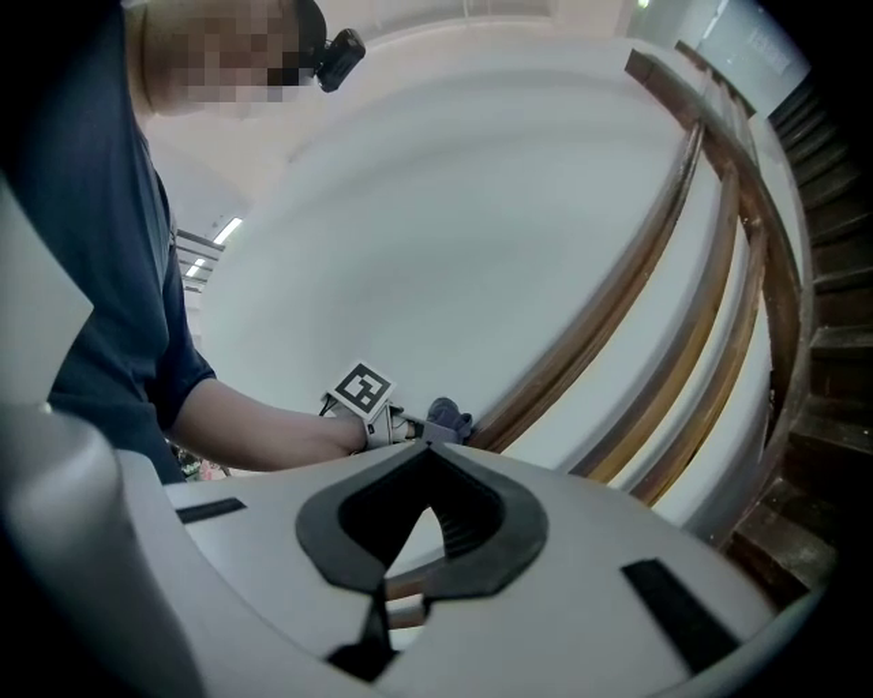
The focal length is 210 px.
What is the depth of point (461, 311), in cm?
39.1
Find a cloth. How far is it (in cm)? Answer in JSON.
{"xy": [444, 413], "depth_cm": 31.2}
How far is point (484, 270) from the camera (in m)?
0.383
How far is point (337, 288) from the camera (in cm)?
44.2
